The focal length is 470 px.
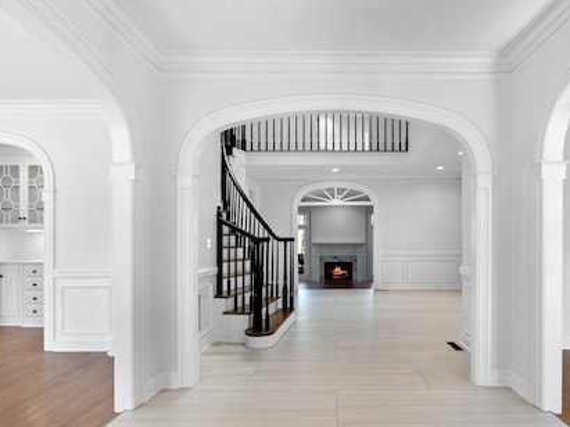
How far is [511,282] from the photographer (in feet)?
12.5

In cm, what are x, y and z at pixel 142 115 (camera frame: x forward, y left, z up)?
(389, 111, 77)

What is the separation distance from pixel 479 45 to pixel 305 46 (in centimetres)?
141

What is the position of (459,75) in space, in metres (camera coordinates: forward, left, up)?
(3.97, -1.52, 1.19)

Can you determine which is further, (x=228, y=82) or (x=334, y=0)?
(x=228, y=82)

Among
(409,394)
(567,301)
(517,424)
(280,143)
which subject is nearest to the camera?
(517,424)

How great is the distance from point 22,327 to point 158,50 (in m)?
4.88

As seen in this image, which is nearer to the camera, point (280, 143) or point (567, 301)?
point (567, 301)

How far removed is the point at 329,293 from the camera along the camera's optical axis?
10810mm

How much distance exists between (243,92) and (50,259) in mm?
3220

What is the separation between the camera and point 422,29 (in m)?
3.52

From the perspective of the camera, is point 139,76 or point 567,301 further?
point 567,301

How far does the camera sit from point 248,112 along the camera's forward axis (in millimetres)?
4130

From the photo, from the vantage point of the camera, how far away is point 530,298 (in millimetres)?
3491

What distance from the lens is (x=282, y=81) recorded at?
412cm

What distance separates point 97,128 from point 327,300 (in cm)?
565

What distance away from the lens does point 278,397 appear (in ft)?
12.2

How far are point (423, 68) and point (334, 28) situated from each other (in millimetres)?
920

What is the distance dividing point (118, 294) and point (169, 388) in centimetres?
99

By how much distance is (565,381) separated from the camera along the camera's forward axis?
387 centimetres

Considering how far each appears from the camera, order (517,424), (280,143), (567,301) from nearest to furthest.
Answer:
(517,424)
(567,301)
(280,143)

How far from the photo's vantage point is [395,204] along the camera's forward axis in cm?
1147

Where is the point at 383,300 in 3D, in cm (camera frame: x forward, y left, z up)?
(939, -204, -179)
